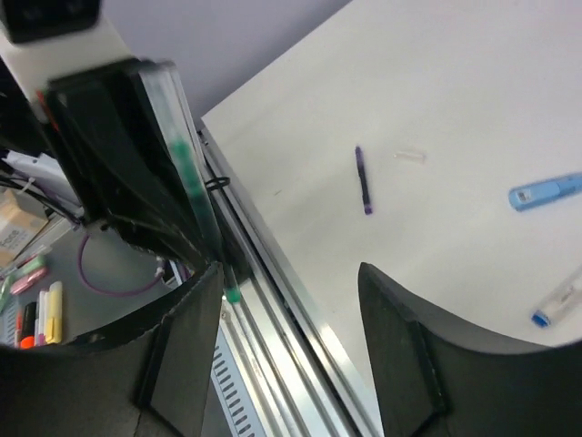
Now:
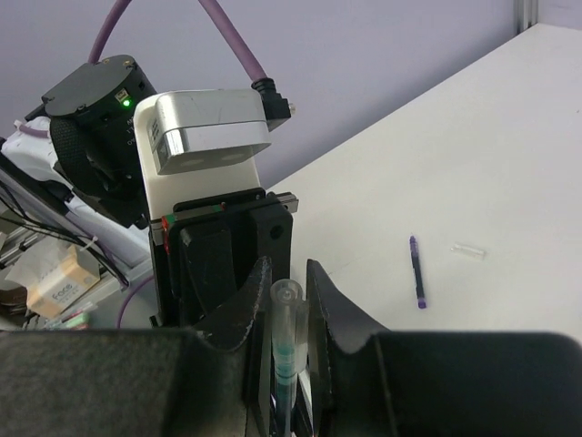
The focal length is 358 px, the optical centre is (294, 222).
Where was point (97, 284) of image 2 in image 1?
[47, 226]
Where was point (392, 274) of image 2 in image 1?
[340, 185]
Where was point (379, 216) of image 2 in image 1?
[325, 128]
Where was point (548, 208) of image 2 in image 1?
[483, 108]
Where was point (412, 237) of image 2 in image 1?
[357, 147]
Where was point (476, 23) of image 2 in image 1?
out of view
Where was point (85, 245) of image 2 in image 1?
[22, 187]
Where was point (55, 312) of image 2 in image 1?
[7, 260]
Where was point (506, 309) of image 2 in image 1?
[442, 208]
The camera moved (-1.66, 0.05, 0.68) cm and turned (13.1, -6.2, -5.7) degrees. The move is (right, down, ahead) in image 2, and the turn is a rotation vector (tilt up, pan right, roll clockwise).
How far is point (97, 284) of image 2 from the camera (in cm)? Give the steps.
Match in image 1: (47, 226)
Lens distortion: small
Without the rotation = (47, 226) rotated by (-13.1, 6.2, 5.7) degrees = (93, 284)
Shift in x = 93 - 97 = -4 px, too small to triangulate
Depth ≈ 78.6 cm
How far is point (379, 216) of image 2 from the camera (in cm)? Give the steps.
Match in image 1: (325, 128)
Lens distortion: small
Without the rotation = (325, 128) rotated by (-13.1, 6.2, 5.7) degrees = (368, 216)
Shift in x = 368 - 379 = -11 px
Pixels from centre = 368 - 294 = 74 px
Depth = (focal length · move right - pixels from centre · move ahead) / shift = (358 · (-1.66) - 74 · 0.68) / (-11) = (-594.28 - 50.32) / (-11) = -644.6 / (-11) = 58.6 cm
